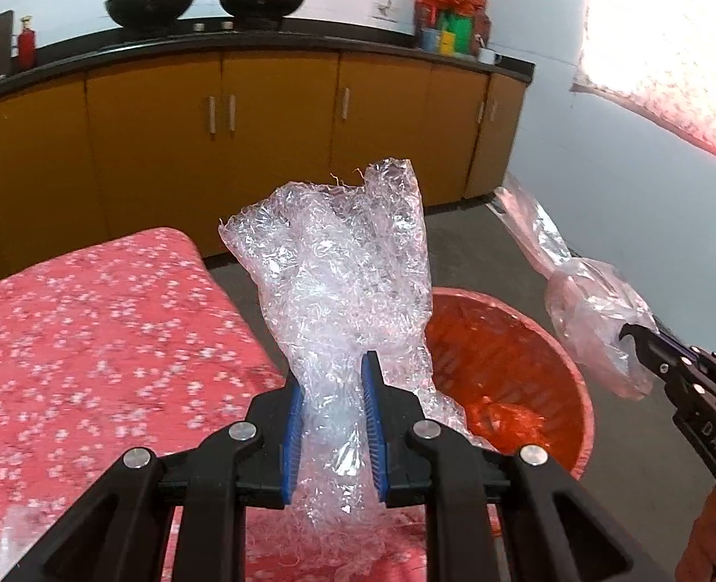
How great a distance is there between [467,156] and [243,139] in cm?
106.9

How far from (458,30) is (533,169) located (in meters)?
0.853

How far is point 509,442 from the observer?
317 mm

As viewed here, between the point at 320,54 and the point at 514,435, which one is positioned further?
the point at 320,54

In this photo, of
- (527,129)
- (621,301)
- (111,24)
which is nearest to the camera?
(621,301)

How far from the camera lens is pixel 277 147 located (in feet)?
3.298

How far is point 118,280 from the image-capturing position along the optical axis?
1.106 feet

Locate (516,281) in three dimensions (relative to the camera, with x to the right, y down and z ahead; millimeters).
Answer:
(652, -35, 1344)

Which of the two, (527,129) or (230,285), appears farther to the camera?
(527,129)

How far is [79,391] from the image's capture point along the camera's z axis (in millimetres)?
224

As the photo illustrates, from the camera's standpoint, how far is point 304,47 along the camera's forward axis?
843mm

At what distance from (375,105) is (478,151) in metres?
0.689

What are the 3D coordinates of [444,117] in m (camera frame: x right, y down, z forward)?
(0.371, -0.720, 1.312)

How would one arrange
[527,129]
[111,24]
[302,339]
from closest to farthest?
[302,339], [111,24], [527,129]

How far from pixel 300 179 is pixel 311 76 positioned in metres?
0.352

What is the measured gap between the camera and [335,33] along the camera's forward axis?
1.326 metres

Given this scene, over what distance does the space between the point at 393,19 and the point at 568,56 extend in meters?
0.934

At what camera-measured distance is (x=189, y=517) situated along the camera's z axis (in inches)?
1.92

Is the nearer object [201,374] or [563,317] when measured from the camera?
[563,317]

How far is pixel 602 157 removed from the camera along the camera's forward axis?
1.296m

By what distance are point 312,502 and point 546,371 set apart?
0.349 metres

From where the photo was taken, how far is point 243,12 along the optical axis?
86.4cm

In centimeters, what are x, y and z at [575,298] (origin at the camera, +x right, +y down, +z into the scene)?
(12.0, 0.6, 16.7)
